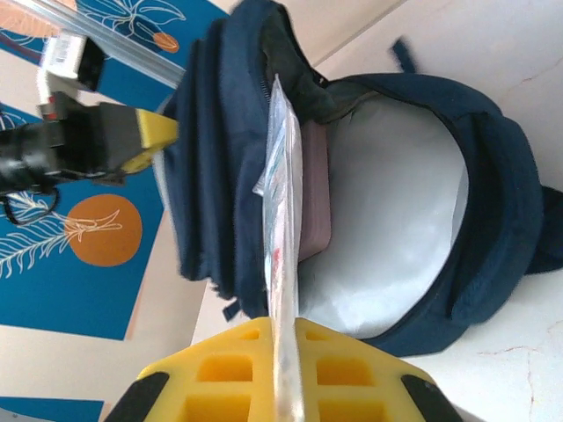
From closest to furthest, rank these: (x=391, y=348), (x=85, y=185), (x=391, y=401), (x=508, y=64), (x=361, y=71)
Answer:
1. (x=391, y=401)
2. (x=391, y=348)
3. (x=508, y=64)
4. (x=361, y=71)
5. (x=85, y=185)

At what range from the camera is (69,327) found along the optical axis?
0.706 meters

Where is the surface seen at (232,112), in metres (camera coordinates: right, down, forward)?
(-0.034, -0.072, 0.252)

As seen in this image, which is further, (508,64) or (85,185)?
(85,185)

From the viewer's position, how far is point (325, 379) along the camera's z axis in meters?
0.073

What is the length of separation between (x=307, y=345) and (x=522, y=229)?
0.652 ft

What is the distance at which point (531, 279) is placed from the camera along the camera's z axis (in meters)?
0.268

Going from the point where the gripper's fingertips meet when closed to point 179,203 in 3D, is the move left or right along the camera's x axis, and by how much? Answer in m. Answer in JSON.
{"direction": "left", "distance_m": 0.085}

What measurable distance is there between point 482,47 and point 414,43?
115 millimetres

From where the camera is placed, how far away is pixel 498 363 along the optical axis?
268 mm

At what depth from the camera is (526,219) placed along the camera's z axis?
0.211m

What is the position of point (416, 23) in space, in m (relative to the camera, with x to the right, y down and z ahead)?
(0.195, -0.268, 0.488)

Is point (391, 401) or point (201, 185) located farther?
point (201, 185)

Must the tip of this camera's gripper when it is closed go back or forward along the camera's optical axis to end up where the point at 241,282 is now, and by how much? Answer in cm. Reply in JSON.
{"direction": "forward", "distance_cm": 18.3}

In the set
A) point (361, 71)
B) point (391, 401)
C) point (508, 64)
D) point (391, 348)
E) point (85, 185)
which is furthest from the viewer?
point (85, 185)

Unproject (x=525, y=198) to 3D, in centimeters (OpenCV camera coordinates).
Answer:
(15.3, -0.8, 21.3)

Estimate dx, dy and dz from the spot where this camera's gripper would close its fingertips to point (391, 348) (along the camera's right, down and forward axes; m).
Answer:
(0.083, 0.071, 0.167)

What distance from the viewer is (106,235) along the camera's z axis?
0.763 metres

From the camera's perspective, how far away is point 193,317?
0.848m

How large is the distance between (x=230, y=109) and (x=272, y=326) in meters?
0.201

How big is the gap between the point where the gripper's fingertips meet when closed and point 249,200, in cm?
17.1

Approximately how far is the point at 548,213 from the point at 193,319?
2.520 feet

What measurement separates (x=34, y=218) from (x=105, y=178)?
1.712 ft

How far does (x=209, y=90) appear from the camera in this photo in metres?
0.254

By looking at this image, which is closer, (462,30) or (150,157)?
(150,157)

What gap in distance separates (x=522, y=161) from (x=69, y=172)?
1.093 feet

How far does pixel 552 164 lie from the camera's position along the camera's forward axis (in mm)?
283
